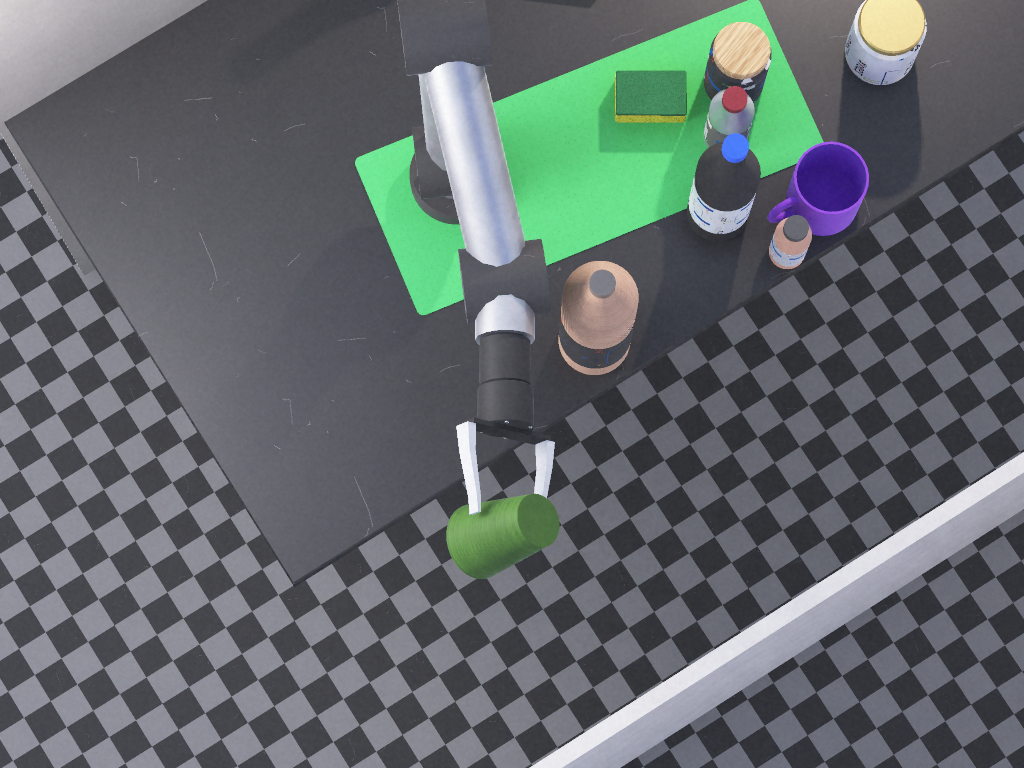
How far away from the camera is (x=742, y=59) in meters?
3.676

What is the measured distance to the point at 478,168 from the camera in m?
3.416

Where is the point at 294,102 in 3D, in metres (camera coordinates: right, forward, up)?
(-0.270, 3.812, 0.350)

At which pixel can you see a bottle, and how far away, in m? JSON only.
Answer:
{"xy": [790, 242], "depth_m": 3.672}

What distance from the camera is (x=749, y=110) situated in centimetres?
367.6

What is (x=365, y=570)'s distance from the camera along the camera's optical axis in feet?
14.820

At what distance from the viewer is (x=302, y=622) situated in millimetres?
4502

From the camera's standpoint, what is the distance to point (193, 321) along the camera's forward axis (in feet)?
12.328

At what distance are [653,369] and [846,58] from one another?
0.876m

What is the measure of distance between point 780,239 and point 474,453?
1.744ft

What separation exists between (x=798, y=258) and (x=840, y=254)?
0.900 m

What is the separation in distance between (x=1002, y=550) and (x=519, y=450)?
728 millimetres

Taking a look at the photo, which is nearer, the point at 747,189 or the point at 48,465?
the point at 747,189

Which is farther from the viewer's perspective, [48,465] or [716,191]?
[48,465]

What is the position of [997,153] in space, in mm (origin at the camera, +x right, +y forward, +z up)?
(734, 4643, 349)

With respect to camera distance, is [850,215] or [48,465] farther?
[48,465]

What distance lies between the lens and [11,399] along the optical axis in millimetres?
4565

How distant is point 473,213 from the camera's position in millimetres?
3435
